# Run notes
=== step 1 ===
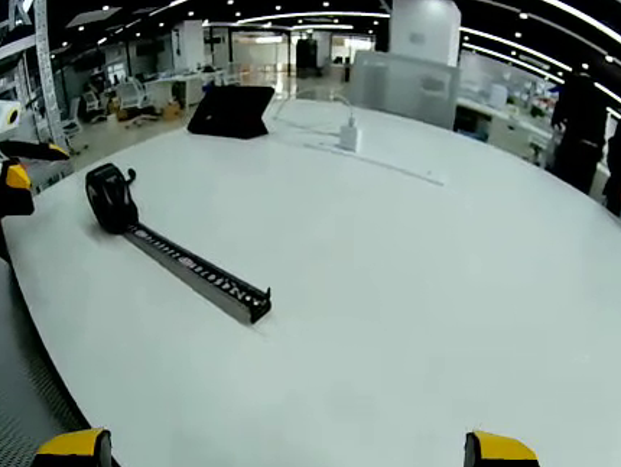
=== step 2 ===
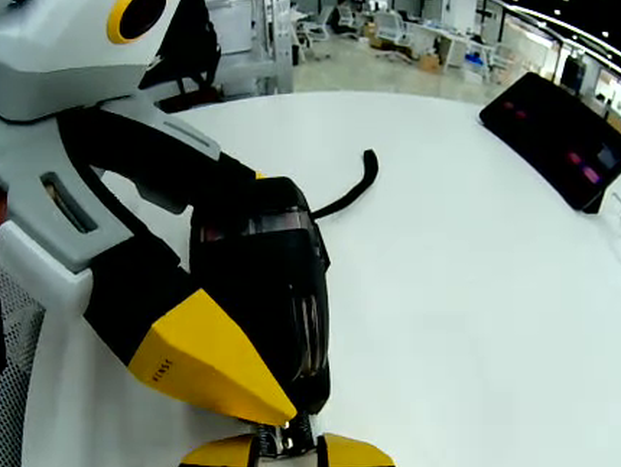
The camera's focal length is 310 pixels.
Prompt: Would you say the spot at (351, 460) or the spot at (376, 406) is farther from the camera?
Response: the spot at (376, 406)

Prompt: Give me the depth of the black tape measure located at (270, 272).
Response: around 10cm

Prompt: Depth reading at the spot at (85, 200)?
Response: around 7cm

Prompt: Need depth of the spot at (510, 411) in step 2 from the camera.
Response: around 12cm

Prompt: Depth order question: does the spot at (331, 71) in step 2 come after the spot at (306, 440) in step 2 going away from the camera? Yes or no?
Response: yes

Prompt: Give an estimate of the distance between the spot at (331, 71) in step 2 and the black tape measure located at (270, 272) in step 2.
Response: around 334cm

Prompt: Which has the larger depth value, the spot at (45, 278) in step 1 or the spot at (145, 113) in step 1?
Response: the spot at (145, 113) in step 1

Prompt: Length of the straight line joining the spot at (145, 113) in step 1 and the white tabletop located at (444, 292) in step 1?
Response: around 460cm

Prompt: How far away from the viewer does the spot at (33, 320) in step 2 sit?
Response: around 17cm

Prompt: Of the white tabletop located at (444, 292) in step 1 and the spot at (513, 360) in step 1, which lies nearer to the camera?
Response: the spot at (513, 360) in step 1

